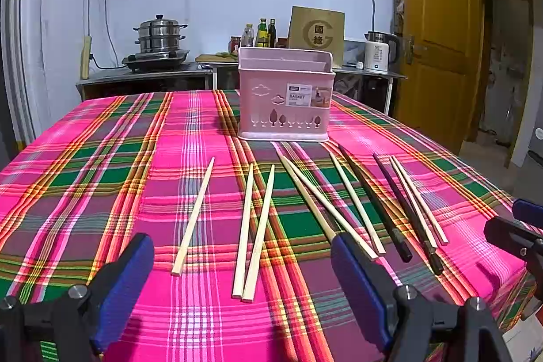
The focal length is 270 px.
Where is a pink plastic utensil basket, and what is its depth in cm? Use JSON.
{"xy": [285, 85], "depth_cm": 37.6}
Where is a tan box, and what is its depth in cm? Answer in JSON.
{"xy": [317, 29], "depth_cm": 119.9}
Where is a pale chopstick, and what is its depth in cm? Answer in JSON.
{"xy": [177, 268], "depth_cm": 18.3}
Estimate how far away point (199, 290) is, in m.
0.170
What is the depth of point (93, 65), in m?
1.309
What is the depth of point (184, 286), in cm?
17.2
